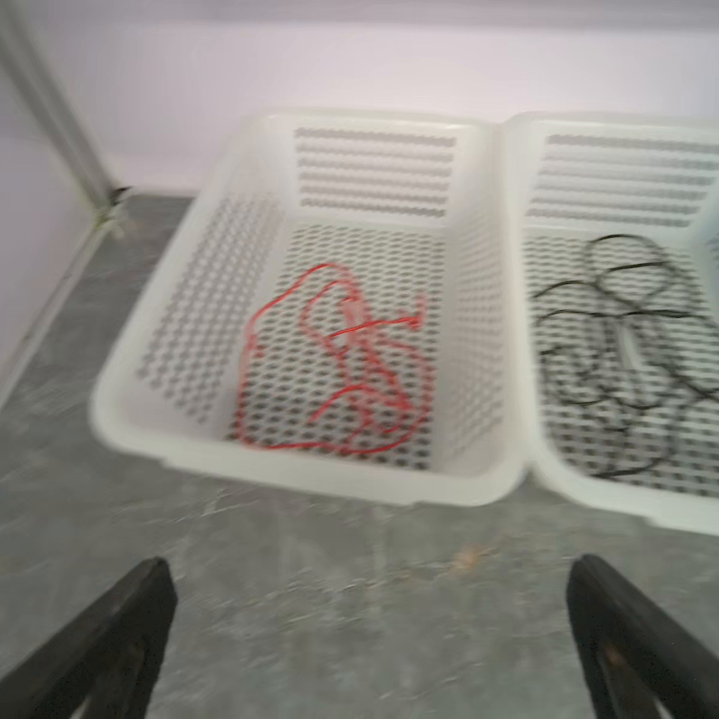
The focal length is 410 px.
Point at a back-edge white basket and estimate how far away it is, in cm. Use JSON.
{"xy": [364, 190], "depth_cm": 44.9}
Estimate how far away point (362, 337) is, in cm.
38.8
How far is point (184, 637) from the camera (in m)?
0.274
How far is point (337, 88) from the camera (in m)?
0.428
